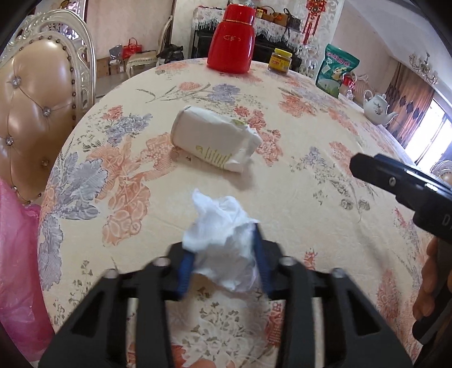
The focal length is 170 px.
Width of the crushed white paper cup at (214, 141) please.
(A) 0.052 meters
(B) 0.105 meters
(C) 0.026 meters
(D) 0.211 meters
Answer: A
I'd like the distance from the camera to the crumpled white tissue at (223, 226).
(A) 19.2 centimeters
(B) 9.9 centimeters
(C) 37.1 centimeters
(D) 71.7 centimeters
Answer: B
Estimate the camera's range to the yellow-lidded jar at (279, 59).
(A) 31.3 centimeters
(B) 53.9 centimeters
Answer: B
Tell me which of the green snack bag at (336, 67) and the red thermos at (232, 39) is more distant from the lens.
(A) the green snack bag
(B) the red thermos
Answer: A
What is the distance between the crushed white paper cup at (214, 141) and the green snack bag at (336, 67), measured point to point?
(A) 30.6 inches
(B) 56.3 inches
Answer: A
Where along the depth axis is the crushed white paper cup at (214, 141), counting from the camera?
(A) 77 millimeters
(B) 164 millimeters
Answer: B
